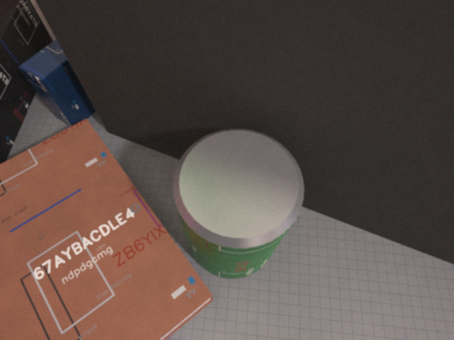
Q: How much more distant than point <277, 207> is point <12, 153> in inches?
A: 5.4in.
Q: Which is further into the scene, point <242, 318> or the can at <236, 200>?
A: Point <242, 318>.
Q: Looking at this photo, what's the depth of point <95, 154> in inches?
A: 10.5in.
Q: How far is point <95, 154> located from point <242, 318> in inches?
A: 7.0in.
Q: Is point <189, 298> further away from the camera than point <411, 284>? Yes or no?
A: No.
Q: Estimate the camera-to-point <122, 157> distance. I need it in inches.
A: 12.0in.
